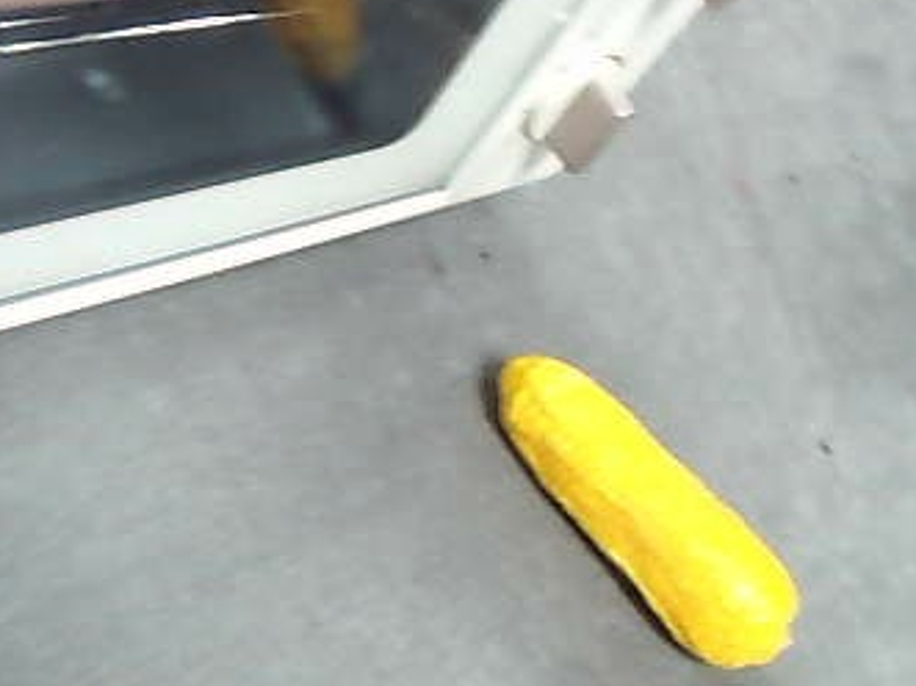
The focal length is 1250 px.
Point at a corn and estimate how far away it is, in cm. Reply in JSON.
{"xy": [709, 579], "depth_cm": 41.5}
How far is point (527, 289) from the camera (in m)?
0.49
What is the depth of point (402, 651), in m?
0.39
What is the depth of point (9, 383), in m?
0.37
